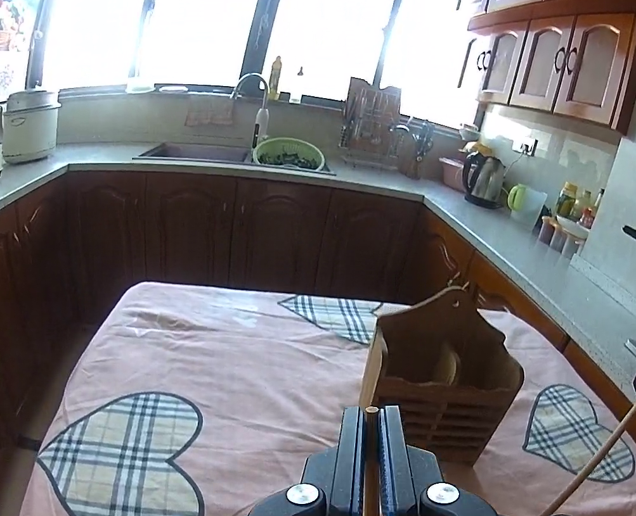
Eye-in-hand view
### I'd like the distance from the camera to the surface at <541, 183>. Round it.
roughly 1.6m

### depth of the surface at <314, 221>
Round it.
roughly 1.6m

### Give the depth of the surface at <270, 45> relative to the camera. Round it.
roughly 1.8m

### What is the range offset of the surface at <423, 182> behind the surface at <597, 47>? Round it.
roughly 1.0m

